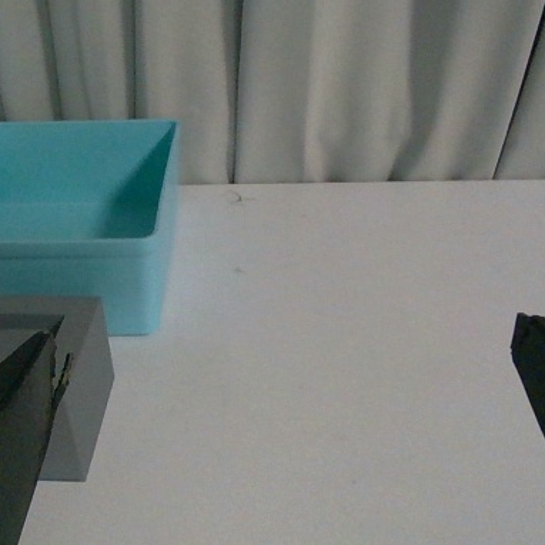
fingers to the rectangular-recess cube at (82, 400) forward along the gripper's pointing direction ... 17 cm
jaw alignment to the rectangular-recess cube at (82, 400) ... left: 9 cm, down: 21 cm
